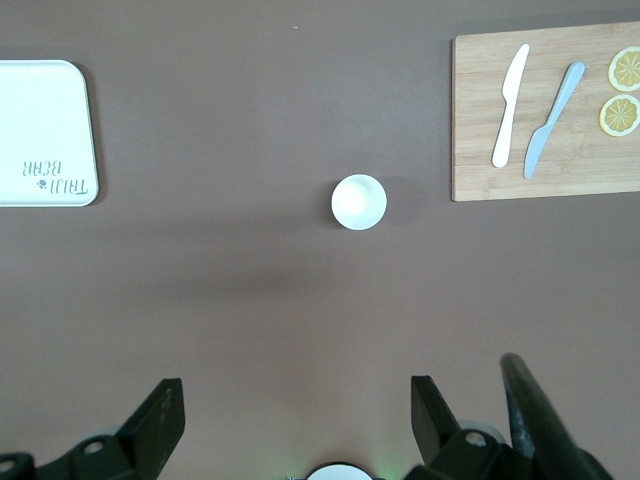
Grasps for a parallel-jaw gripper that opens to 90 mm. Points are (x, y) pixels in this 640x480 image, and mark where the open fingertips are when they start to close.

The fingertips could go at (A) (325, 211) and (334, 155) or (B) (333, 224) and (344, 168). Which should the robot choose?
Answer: B

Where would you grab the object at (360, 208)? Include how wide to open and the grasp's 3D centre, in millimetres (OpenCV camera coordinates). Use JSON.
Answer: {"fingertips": [[331, 214], [383, 184]], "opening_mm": 90, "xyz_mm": [53, -64, 588]}

